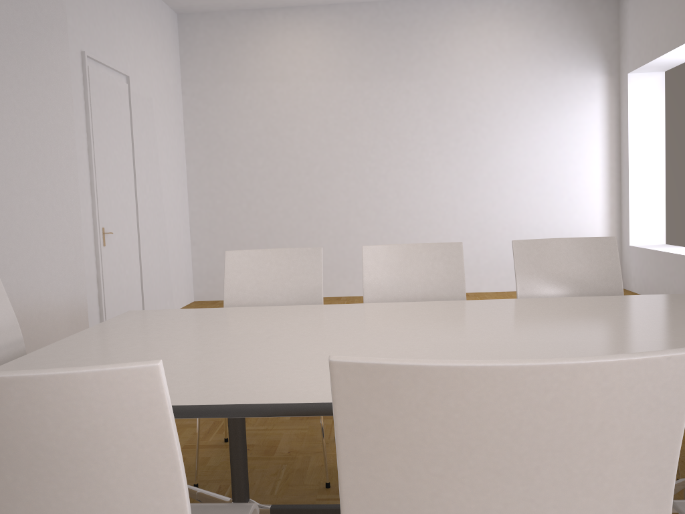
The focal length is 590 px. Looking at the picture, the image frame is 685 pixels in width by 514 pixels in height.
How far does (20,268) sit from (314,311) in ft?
7.57

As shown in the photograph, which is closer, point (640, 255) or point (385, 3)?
point (640, 255)

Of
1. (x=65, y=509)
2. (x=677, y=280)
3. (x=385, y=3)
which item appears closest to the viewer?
(x=65, y=509)

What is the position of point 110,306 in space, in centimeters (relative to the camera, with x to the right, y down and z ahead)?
(-200, 53, 509)

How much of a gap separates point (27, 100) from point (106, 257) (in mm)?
1645

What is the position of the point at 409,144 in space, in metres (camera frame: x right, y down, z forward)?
(0.80, -1.20, 7.09)

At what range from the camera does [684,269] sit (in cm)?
555

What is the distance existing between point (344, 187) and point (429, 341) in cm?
555

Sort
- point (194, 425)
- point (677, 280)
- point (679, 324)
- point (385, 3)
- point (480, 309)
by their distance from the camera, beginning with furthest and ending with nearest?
point (385, 3) → point (677, 280) → point (194, 425) → point (480, 309) → point (679, 324)

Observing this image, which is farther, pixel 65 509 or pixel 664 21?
pixel 664 21

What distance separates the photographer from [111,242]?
5.16 metres

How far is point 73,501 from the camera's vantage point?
2.84 feet

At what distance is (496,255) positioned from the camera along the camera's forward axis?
7.11 meters

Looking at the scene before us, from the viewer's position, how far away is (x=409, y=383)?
76 cm

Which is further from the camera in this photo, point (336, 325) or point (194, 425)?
point (194, 425)

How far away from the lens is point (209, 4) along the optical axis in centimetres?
687

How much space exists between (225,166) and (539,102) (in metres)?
3.82

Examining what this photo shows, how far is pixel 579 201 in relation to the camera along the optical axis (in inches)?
276

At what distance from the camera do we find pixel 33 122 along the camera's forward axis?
12.6 ft

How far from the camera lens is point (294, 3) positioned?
22.9 feet

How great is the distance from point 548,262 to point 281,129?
16.3ft

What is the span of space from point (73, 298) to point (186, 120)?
140 inches

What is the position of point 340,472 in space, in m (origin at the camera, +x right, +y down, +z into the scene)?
(0.00, 0.33, 0.85)
